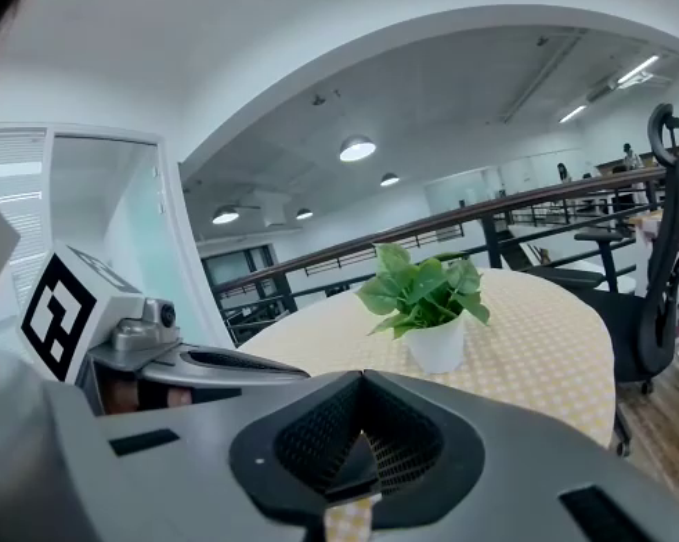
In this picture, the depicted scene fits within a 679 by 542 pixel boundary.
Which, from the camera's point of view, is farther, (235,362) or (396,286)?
(396,286)

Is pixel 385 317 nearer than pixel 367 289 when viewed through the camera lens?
No

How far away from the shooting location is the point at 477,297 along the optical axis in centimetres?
27.2

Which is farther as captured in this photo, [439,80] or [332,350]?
[439,80]

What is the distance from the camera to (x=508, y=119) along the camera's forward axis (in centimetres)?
319.3

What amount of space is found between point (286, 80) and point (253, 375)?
165.5 cm

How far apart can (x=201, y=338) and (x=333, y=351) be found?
5.365ft

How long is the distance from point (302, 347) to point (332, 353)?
0.403ft

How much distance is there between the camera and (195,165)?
1.65 m

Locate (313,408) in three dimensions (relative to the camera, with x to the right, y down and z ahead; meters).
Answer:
(-0.010, 0.050, 0.069)

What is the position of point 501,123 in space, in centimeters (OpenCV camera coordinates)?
(362.6, -342.6, 332.6)

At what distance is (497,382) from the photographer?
220 mm

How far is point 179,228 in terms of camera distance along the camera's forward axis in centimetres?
149.6

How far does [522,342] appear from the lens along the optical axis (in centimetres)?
26.2

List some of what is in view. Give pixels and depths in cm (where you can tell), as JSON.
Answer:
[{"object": "white pot", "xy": [437, 347], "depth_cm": 27.0}, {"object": "office chair", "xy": [661, 235]}]

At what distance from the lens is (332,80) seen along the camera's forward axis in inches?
88.14

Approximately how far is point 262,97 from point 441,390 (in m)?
1.77

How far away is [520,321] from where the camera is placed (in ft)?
1.01
